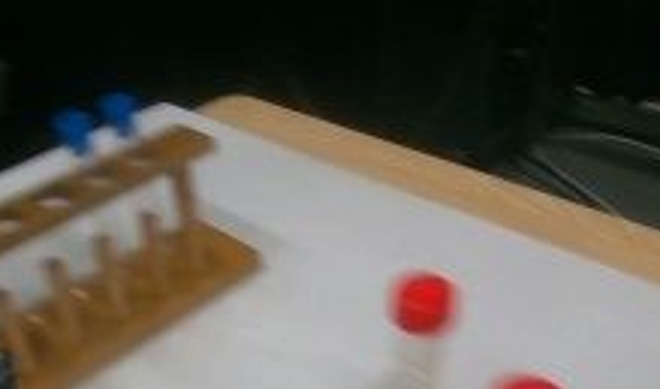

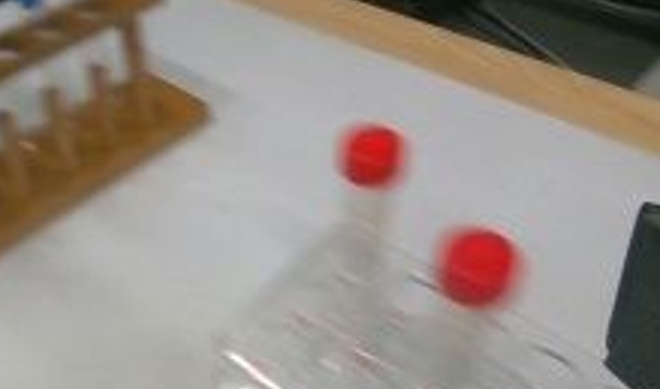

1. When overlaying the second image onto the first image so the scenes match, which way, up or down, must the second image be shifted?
down
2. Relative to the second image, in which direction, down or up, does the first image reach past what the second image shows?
up
